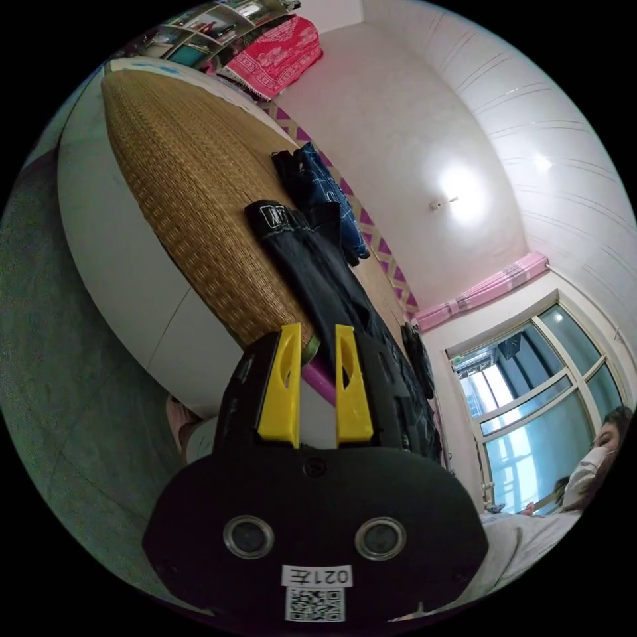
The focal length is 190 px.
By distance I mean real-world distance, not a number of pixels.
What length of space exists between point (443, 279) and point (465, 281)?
343 millimetres

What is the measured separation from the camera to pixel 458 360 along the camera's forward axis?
1842 millimetres

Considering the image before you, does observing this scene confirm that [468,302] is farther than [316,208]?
Yes

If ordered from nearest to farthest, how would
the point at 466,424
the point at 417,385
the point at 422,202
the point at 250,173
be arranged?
the point at 250,173 < the point at 417,385 < the point at 466,424 < the point at 422,202

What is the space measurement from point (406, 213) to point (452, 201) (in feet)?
2.04

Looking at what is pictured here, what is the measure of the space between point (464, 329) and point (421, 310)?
0.70 m

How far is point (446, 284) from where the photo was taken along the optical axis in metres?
2.27

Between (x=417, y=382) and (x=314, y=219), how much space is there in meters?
0.87

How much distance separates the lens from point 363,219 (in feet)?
6.88

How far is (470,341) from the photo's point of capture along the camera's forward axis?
184.3 centimetres

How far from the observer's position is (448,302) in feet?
7.32

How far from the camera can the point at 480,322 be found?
1872 mm

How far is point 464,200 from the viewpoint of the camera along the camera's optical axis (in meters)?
1.58

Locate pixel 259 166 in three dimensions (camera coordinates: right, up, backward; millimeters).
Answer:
(-163, 404, -362)

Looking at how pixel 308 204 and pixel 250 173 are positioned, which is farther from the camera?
pixel 308 204

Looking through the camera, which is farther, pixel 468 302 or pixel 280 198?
pixel 468 302

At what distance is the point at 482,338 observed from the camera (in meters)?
1.78

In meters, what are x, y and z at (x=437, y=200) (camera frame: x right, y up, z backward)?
(1.382, 1.482, -1.708)

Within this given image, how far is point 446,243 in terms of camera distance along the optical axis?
197.2 cm

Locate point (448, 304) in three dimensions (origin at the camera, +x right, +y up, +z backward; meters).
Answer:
(1.715, 0.271, -2.204)

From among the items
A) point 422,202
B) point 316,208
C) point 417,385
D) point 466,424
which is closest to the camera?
point 316,208

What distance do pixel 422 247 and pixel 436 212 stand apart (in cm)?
50.1

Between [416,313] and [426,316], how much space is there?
288 millimetres
